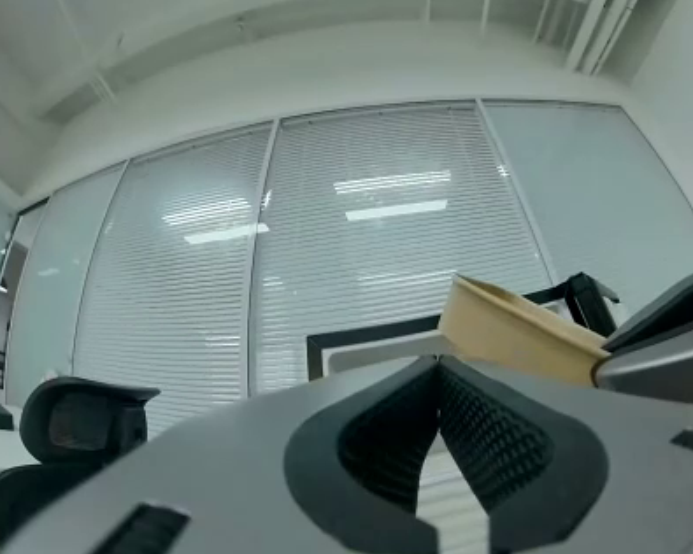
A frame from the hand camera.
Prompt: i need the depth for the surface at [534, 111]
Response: ~95.4 cm

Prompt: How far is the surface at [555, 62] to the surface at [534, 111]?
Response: ~67.9 cm

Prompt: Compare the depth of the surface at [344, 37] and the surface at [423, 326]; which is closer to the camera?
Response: the surface at [423, 326]

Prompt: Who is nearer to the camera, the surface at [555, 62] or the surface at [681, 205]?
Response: the surface at [681, 205]

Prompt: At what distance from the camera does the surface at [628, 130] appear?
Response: ~77.6 cm

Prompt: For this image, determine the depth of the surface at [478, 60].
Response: ~113.6 cm

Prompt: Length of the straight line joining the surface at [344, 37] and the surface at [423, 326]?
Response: ~204.3 cm

